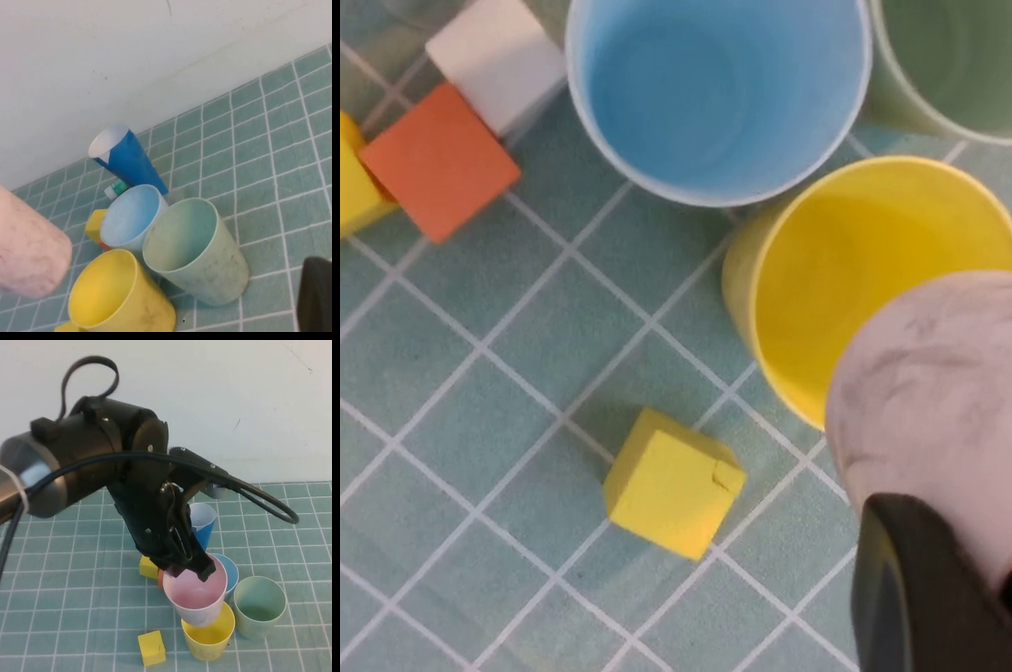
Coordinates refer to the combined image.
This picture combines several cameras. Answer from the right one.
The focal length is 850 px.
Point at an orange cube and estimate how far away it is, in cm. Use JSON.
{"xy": [438, 162], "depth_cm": 26.3}
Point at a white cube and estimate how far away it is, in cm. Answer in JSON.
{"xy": [499, 60], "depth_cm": 26.8}
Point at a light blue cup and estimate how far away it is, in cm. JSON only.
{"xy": [720, 85], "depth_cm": 30.1}
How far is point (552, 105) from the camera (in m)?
0.299
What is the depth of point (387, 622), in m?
0.321
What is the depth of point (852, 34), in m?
0.221
